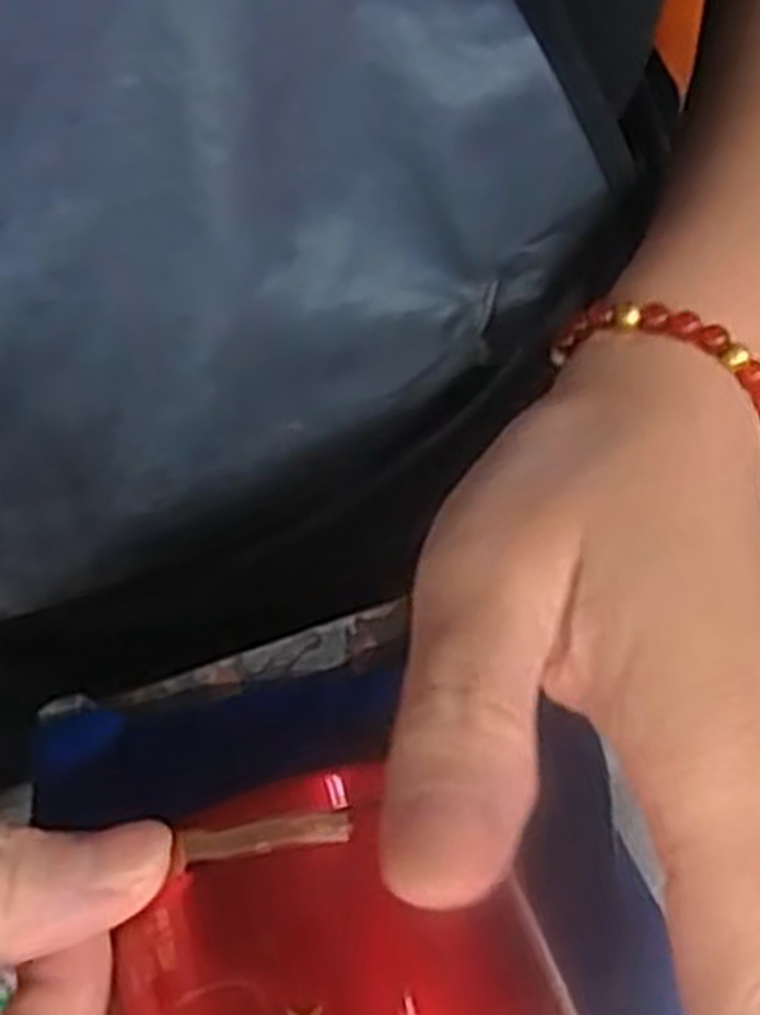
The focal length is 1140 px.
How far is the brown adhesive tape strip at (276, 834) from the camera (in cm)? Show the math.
Endpoints: (176, 849), (352, 823)
Physical span ≈ 3.0 cm
Apparent span = √((352 - 176)² + (849 - 823)²) = 178 px
Depth = focal length · physical span / apparent span = 1140 · 3.0 / 178 = 19.2 cm
